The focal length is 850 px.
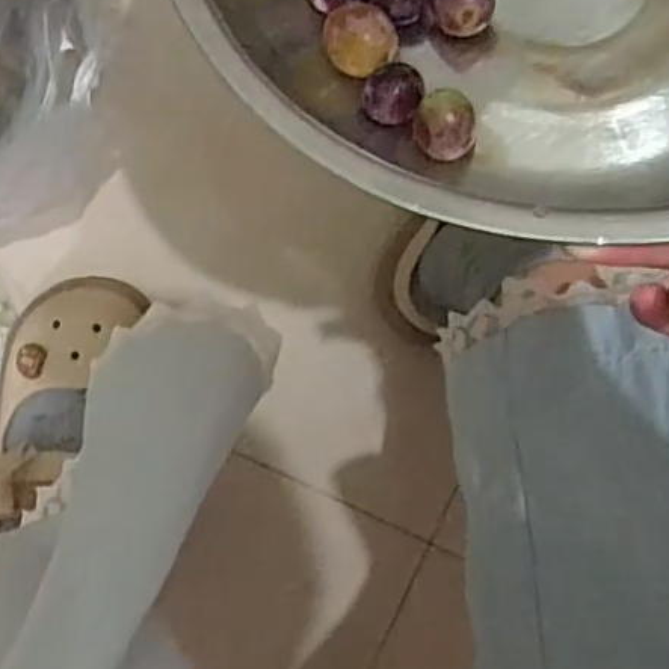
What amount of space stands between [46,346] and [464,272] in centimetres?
29.6

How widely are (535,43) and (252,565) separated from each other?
489 millimetres

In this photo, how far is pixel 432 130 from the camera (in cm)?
33.5

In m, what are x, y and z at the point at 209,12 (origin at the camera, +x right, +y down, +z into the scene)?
(-0.041, -0.104, 0.267)

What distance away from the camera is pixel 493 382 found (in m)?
0.491

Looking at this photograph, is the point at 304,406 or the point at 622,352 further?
the point at 304,406

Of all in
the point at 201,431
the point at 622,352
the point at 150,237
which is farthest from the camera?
the point at 150,237

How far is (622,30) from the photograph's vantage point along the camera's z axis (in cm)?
35.7

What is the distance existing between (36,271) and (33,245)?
0.020 m

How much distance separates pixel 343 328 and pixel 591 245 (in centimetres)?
46.6

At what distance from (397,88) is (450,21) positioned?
38mm

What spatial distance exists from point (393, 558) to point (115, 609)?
1.640ft

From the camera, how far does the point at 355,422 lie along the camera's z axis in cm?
70.7

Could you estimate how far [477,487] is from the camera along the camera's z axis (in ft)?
1.645

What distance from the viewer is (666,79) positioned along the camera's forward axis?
34.8 cm

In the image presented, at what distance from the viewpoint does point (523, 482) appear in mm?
450

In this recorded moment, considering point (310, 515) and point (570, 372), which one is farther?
point (310, 515)

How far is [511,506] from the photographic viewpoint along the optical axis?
458 mm

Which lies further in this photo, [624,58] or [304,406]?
[304,406]

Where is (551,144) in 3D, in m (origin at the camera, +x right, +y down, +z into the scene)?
(0.089, -0.078, 0.345)

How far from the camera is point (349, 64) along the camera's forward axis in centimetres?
34.7

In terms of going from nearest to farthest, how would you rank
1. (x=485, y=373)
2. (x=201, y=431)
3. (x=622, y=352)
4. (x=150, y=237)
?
(x=201, y=431), (x=622, y=352), (x=485, y=373), (x=150, y=237)

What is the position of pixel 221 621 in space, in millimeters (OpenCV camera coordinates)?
(-90, 224, 700)
